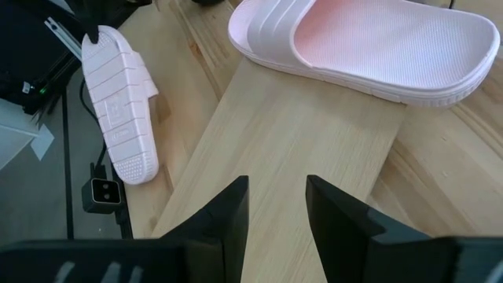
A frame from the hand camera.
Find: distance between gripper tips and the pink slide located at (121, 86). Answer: 34.8 cm
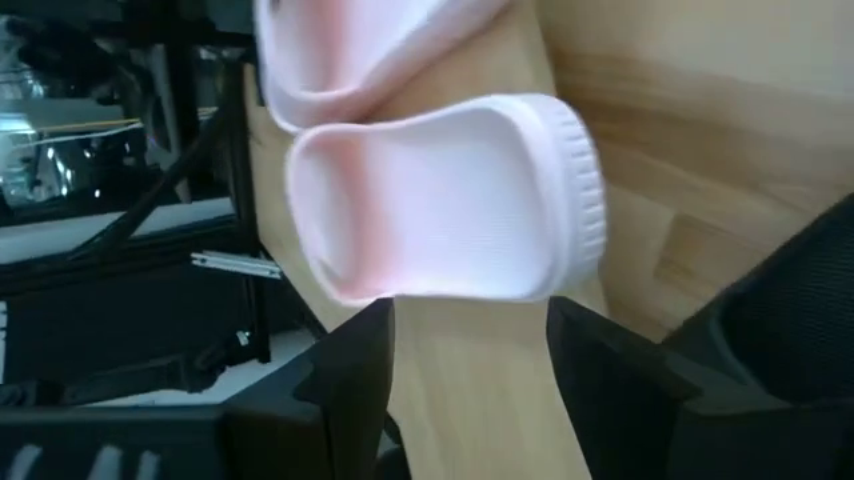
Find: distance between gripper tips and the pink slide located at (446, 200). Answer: 9.5 cm
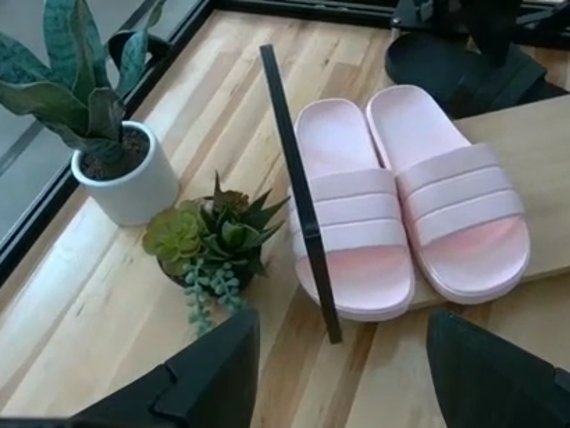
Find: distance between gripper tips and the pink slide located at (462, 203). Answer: 29.4 cm
